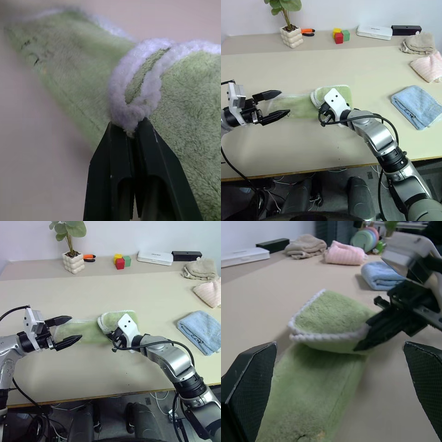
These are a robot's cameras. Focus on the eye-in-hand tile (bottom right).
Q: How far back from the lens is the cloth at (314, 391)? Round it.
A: about 19 cm
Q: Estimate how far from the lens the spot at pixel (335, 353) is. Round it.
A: about 24 cm
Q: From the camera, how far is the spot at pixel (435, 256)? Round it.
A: about 18 cm
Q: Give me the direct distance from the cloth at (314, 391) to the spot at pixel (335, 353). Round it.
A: about 6 cm
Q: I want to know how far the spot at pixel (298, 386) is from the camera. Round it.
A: about 19 cm
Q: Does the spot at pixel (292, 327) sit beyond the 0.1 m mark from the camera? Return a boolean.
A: true
